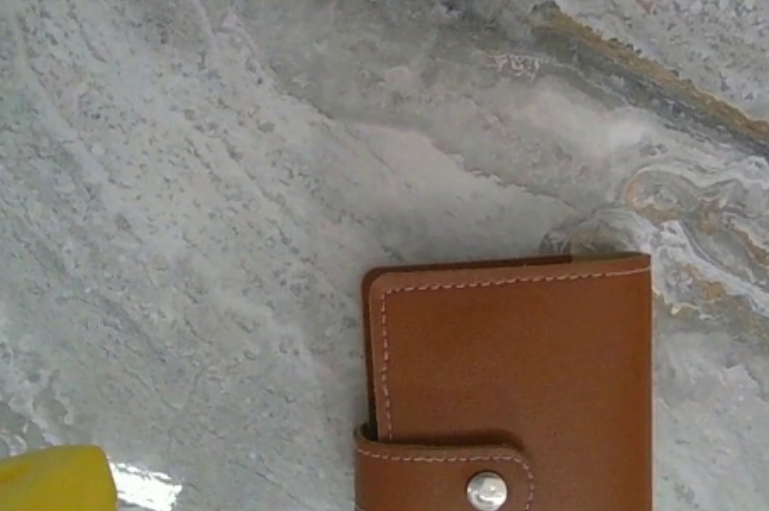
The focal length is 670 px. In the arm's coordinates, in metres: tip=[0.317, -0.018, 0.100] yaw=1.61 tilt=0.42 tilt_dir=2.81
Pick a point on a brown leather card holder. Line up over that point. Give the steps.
Brown leather card holder: at (515, 371)
Spot straight below the gripper: (397, 364)
Gap right in the picture ~ 0.029 m
Gap up in the picture ~ -0.002 m
Picture right, in the arm's axes = (cos(yaw), sin(yaw)) = (cos(1.61), sin(1.61)) = (-0.039, 0.999)
Picture up, in the arm's axes = (-sin(yaw), cos(yaw)) = (-0.999, -0.039)
Move = gap right * picture right + gap up * picture up = 0.029 * (-0.039, 0.999) + (-0.002) * (-0.999, -0.039) = (0.001, 0.029) m
Goal = tip + move = (0.317, -0.018) + (0.001, 0.029) = (0.318, 0.011) m
Distance to move = sqrt(0.001**2 + 0.029**2) = 0.029 m
Lined up to begin with (within 0.02 m)? 0.029 >= 0.02, so no
